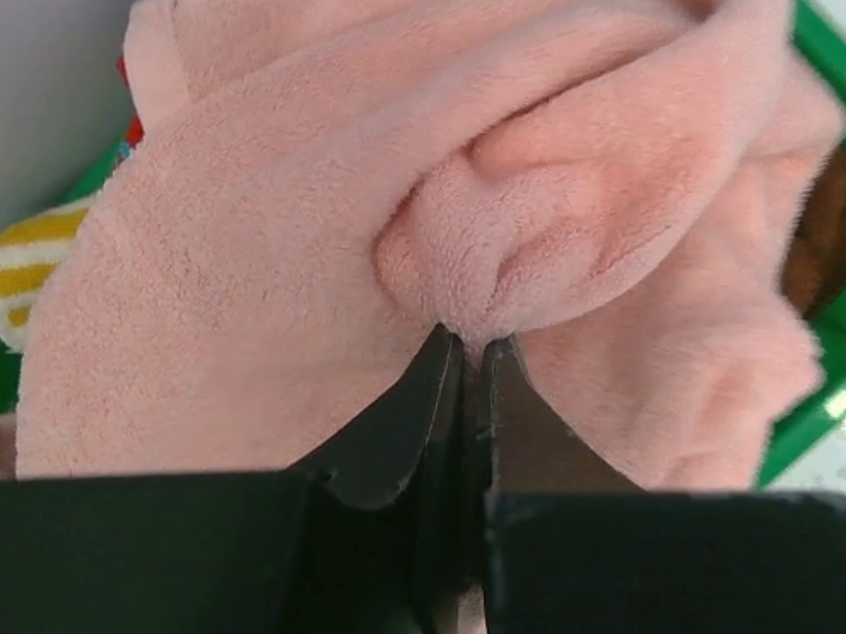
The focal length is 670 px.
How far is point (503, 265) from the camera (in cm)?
14.5
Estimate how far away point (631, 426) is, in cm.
14.9
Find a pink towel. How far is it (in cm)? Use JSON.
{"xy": [563, 156], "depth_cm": 15.1}
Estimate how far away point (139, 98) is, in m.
0.185
